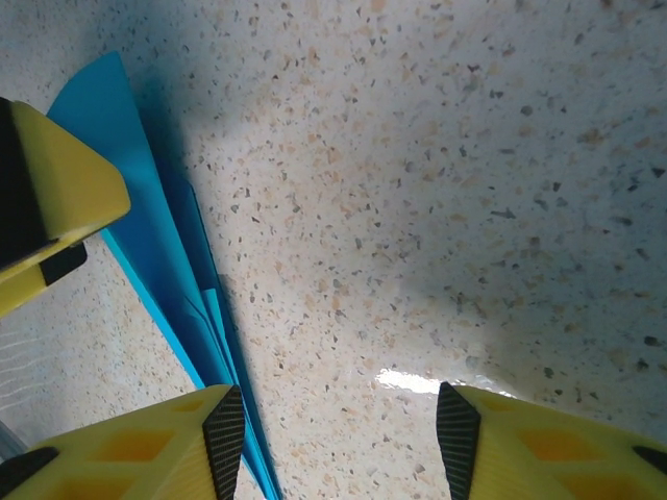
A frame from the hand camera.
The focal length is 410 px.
(1) quick q: the spot at pixel (177, 106) under 120 millimeters from the cam? Write 1 for yes and 0 for no.
Solution: 0
(2) i need the depth for the spot at pixel (625, 401)
Use millimeters. Leave out the unit.
Solution: 85
(3) Which is closer to where the photo was taken from, the spot at pixel (468, 211) or the spot at pixel (194, 225)?
Solution: spot at pixel (468, 211)
(4) what is distance of the spot at pixel (402, 38) to the camera
Use millimeters. Leave out the unit.
Solution: 102
(5) Tell me how far into the scene the spot at pixel (230, 210) sits, measured from the camera. Use millimeters. Leave out the unit.
Solution: 156
